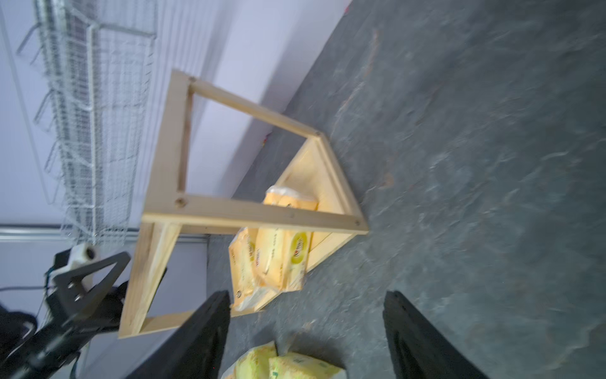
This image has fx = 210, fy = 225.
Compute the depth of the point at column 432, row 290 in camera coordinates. It's roughly 0.201 metres from the lens.
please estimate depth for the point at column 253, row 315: 0.455 metres, roughly.
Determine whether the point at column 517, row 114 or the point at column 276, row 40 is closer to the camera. Looks like the point at column 517, row 114.
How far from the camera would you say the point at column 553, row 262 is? It's 0.147 metres away.
